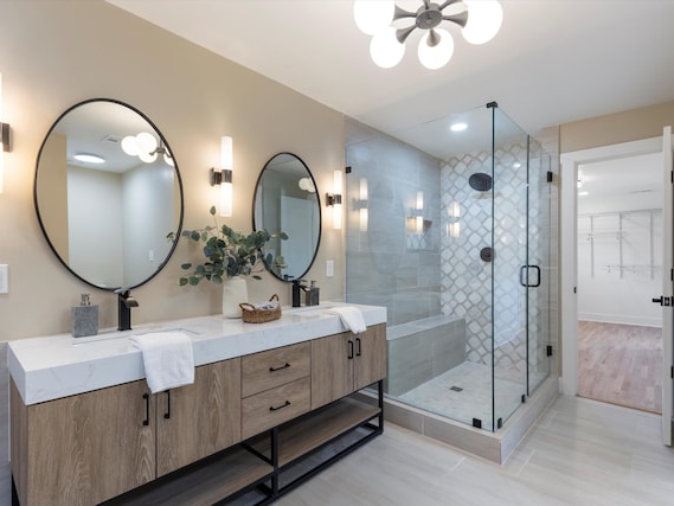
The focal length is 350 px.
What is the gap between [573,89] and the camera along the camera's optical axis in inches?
104

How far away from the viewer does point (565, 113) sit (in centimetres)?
306

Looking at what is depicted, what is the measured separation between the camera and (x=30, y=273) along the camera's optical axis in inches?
61.5

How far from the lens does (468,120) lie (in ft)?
9.50

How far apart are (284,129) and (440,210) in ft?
5.86

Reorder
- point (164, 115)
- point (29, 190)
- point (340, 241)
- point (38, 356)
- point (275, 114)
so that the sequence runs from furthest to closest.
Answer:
point (340, 241)
point (275, 114)
point (164, 115)
point (29, 190)
point (38, 356)

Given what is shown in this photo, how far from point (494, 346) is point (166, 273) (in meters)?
2.42

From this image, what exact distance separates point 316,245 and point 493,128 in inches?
62.4

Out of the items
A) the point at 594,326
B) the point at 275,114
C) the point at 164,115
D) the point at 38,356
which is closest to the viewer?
the point at 38,356

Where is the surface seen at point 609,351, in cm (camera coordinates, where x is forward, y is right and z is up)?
(478, 378, -136)

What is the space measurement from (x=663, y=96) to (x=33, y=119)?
4167mm

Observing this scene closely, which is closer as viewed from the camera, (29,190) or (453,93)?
(29,190)

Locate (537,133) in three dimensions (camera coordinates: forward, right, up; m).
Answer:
(3.49, 2.03, 1.21)

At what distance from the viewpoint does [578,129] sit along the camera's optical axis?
3232 millimetres

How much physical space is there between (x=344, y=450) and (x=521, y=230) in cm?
225

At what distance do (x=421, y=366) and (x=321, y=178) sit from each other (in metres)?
1.92

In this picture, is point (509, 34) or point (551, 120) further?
point (551, 120)

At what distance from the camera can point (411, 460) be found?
7.11 feet

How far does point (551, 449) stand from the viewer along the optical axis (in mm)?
2294

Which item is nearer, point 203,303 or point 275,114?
point 203,303

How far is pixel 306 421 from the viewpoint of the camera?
236 centimetres

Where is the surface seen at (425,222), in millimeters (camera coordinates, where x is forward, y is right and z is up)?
(3554, 915, 317)

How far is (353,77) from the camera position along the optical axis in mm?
2520
